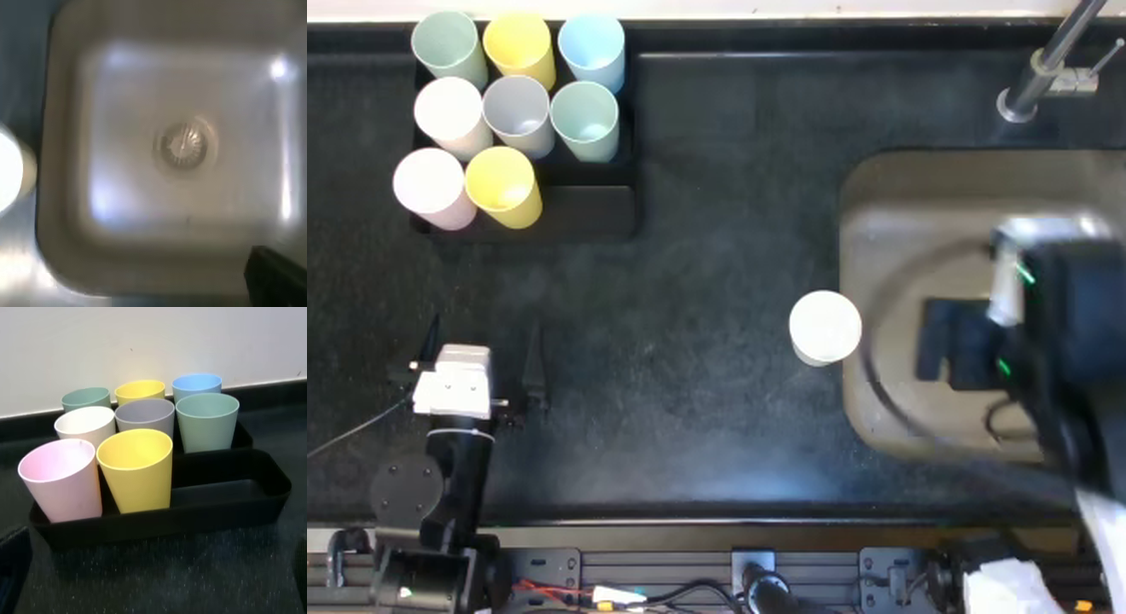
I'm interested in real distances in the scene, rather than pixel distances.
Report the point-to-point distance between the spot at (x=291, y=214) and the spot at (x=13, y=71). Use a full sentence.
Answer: Measured point to point, the spot at (x=291, y=214) and the spot at (x=13, y=71) are 0.370 m apart.
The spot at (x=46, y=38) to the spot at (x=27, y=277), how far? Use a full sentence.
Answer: The Euclidean distance from the spot at (x=46, y=38) to the spot at (x=27, y=277) measures 0.279 m.
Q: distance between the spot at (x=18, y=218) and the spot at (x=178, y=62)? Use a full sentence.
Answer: The distance of the spot at (x=18, y=218) from the spot at (x=178, y=62) is about 0.268 m.
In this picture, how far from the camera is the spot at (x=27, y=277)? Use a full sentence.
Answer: The camera is separated from the spot at (x=27, y=277) by 0.288 m.
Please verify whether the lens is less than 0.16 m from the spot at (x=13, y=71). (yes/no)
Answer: No.
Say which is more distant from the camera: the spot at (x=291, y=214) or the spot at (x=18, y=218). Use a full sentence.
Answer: As for the spot at (x=291, y=214) and the spot at (x=18, y=218), the farther away is the spot at (x=291, y=214).
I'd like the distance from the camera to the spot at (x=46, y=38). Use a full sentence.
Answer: The spot at (x=46, y=38) has a depth from the camera of 0.323 m.
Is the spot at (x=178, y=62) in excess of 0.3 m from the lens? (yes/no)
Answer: Yes.
